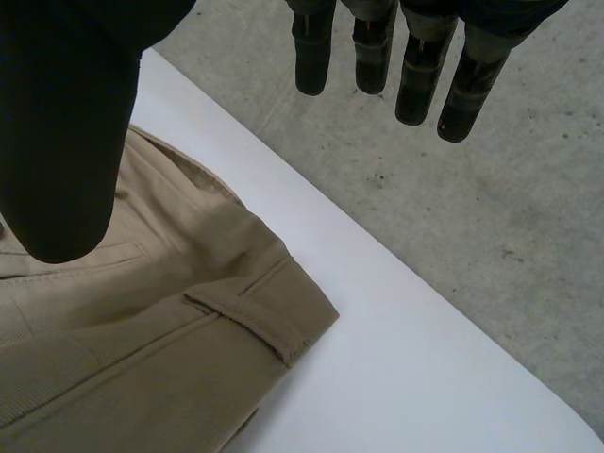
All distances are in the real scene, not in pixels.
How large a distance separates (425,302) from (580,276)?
200 millimetres

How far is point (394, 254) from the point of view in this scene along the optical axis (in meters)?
0.567

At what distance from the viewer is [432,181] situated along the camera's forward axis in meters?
0.531

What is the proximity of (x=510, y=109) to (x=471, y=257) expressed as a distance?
0.204 m

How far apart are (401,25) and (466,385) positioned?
0.472 metres

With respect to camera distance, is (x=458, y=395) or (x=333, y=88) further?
(x=333, y=88)

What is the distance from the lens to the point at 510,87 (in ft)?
1.565

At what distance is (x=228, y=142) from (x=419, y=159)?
279mm

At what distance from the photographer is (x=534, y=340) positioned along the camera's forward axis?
51.2 cm

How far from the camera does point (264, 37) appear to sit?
23.40 inches

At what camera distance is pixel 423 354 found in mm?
421

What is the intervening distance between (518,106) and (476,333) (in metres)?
0.312

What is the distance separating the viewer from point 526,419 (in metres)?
0.434

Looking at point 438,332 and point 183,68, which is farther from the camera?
point 183,68

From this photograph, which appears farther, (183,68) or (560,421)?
(183,68)

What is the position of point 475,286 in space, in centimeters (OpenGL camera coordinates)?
(25.3, -9.0, -53.1)

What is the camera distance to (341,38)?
21.62 inches

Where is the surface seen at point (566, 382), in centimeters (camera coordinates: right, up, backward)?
(36.7, -21.8, -50.4)

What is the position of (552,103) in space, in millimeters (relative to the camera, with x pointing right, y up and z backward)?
(318, 151, -461)

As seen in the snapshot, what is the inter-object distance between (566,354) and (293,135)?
50.0cm

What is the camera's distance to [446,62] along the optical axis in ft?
1.642
